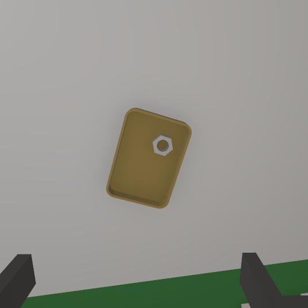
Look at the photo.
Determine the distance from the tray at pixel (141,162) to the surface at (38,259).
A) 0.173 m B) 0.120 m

A) 0.173 m

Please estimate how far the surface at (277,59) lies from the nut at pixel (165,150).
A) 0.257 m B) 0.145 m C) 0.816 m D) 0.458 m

B) 0.145 m

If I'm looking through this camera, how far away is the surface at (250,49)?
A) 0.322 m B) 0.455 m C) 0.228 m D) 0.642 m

C) 0.228 m

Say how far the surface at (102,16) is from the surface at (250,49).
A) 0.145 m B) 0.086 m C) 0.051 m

A) 0.145 m

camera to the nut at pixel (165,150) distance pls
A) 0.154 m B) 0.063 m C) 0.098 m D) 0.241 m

D) 0.241 m

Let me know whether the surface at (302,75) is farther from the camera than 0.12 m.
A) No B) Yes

B) Yes

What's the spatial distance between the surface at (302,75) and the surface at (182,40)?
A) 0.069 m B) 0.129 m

B) 0.129 m

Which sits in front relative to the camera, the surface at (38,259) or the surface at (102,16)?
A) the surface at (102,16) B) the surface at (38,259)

A) the surface at (102,16)

